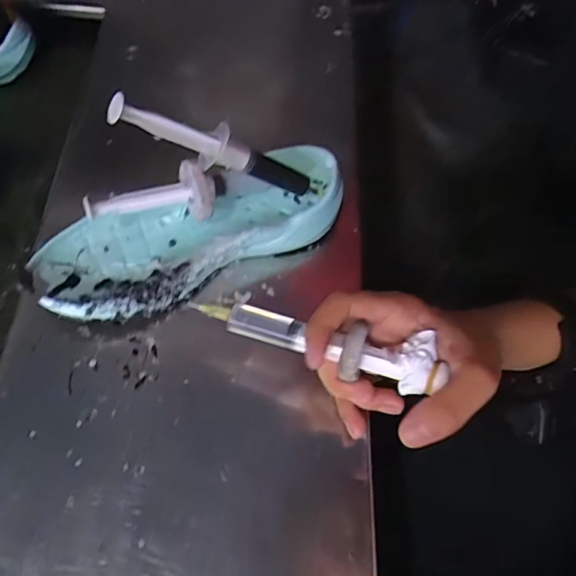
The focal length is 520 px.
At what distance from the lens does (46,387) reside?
33.1 centimetres

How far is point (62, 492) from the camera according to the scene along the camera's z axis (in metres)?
0.297

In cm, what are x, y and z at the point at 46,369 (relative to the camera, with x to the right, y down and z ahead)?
(-15.6, 5.3, 33.7)

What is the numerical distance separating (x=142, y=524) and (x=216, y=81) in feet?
2.632

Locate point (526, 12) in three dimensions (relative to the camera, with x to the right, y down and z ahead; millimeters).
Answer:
(170, -197, 371)

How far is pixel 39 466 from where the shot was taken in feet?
0.992

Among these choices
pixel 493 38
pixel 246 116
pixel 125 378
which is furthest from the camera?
pixel 246 116

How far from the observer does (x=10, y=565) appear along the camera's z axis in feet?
0.915

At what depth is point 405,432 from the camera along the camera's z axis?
0.880 ft

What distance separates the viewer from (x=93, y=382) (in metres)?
0.332

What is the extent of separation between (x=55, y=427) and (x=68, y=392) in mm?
23

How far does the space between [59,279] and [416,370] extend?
0.758ft

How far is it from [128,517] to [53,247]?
17.9 cm

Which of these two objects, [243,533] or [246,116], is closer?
[243,533]

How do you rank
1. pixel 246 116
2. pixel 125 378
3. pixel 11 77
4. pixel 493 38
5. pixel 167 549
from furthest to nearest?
pixel 246 116 → pixel 11 77 → pixel 493 38 → pixel 125 378 → pixel 167 549

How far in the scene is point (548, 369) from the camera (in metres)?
0.351

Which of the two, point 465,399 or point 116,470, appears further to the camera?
point 116,470

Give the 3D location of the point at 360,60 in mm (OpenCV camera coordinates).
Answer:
(75, -233, 532)

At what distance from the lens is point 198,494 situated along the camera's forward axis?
30.9cm

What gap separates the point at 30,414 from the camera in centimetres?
32.0

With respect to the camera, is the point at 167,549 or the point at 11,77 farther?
the point at 11,77

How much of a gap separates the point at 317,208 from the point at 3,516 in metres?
0.271
